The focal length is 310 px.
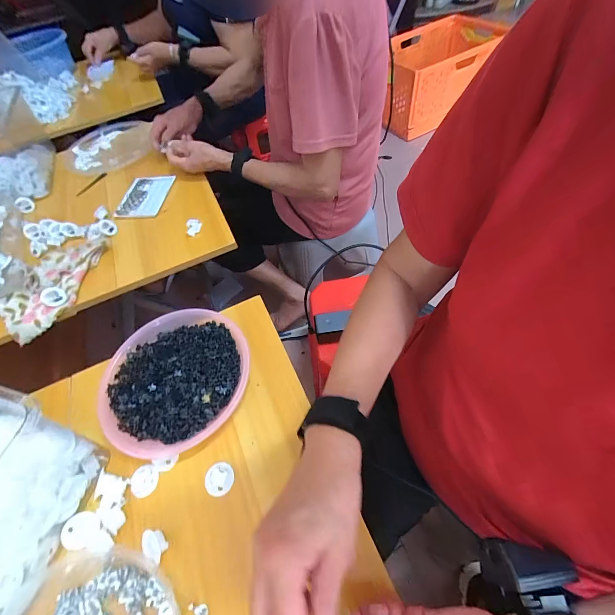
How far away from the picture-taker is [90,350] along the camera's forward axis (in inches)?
40.28

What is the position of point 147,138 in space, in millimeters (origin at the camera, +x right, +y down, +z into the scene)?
(-434, -457, 846)

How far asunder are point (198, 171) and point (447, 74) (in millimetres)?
1367

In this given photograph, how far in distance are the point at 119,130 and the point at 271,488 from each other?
0.944 metres

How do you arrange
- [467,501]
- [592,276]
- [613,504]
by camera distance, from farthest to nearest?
1. [467,501]
2. [613,504]
3. [592,276]

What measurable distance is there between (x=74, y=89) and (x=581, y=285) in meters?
1.447

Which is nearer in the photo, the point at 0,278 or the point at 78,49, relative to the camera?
the point at 0,278

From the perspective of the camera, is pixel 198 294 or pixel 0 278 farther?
pixel 198 294

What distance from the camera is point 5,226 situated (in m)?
0.647

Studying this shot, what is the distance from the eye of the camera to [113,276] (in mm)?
633

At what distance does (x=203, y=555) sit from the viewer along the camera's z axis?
319 millimetres

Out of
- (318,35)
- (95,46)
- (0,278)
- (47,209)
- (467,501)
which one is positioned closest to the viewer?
(467,501)

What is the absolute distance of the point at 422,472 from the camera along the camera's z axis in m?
0.397

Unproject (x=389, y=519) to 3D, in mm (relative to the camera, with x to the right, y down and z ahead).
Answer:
(103, 266, 391)

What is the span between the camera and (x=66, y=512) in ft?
1.106

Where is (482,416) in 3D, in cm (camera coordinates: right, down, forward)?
(15.8, 9.8, 28.1)

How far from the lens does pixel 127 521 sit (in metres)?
0.340

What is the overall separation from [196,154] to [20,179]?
414 mm

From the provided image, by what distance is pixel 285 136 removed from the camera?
0.595 m

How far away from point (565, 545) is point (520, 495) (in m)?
0.041

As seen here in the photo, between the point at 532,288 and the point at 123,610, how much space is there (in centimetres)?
45.3

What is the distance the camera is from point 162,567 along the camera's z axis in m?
0.317

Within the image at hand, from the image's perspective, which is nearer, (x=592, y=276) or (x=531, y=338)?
(x=592, y=276)
